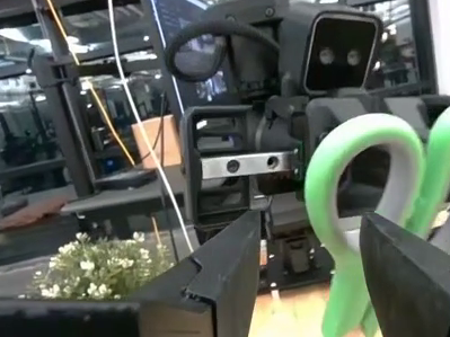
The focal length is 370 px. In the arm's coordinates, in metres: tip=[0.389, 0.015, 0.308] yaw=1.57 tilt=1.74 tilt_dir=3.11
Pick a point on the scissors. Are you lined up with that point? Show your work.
Scissors: pixel (424, 167)
Going straight down, the gripper lands at: (312, 228)
Gap right in the image ~ 0.041 m
Gap up in the image ~ 0.016 m
Image right, in the arm's axes = (cos(yaw), sin(yaw)) = (cos(1.57), sin(1.57)) = (0.001, 1.000)
Image up, in the arm's axes = (-sin(yaw), cos(yaw)) = (-1.000, 0.001)
Move = gap right * image right + gap up * image up = 0.041 * (0.001, 1.000) + 0.016 * (-1.000, 0.001) = (-0.016, 0.041) m
Target = tip + move = (0.389, 0.015) + (-0.016, 0.041) = (0.373, 0.056) m
Length of the move = sqrt((-0.016)**2 + 0.041**2) = 0.044 m
Lined up (within 0.02 m)? 0.044 >= 0.02, so no
